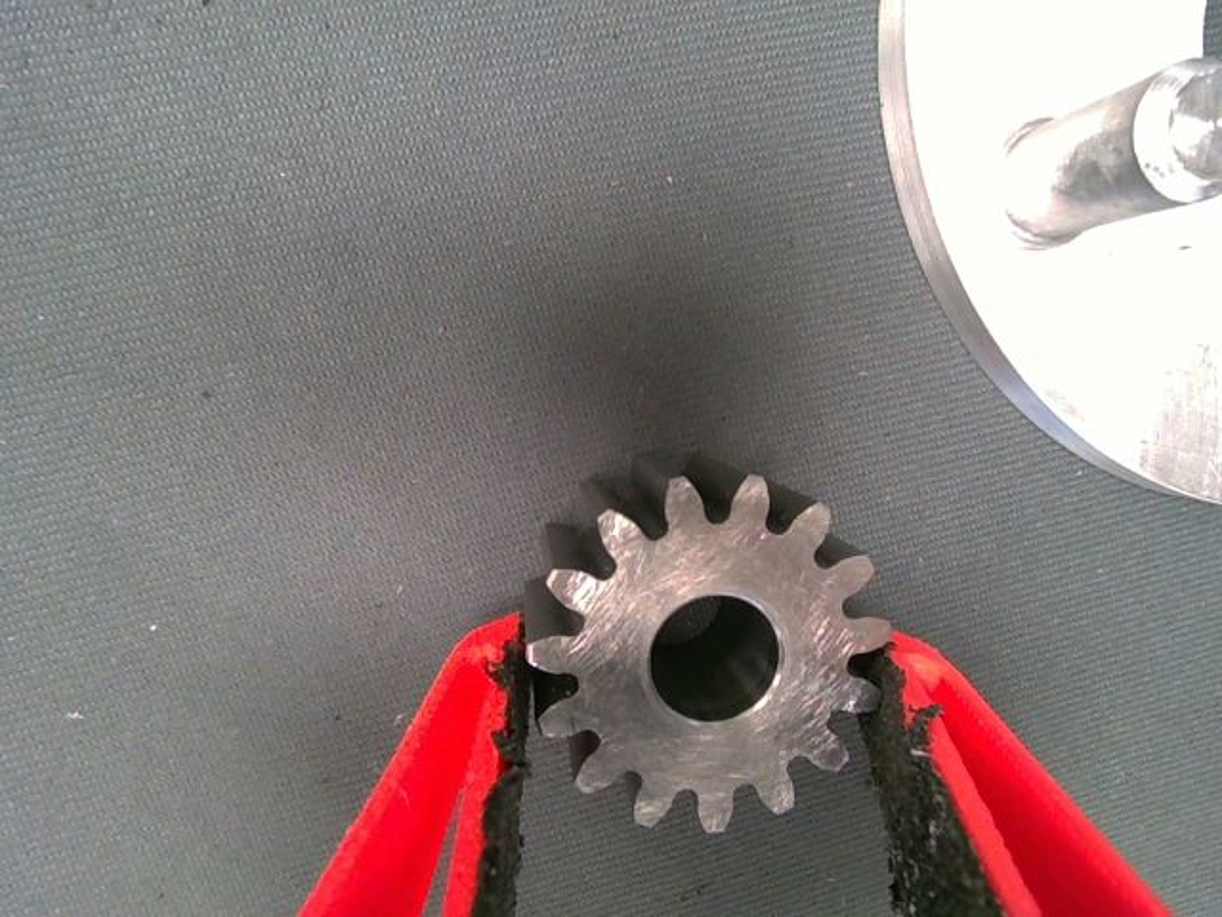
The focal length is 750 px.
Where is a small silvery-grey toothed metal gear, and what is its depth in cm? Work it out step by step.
Position in the image: (711, 711)
Opposite edges: (598, 518), (791, 757)
Span in the image = √((791 − 598)² + (757 − 518)²) = 307 px
Physical span ≈ 3.7 cm
Distance from the camera = focal length × physical span ÷ span in the image = 750 × 3.7 ÷ 307 = 9.0 cm
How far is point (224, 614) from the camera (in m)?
0.10
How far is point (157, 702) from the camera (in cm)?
9.7
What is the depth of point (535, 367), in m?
0.10
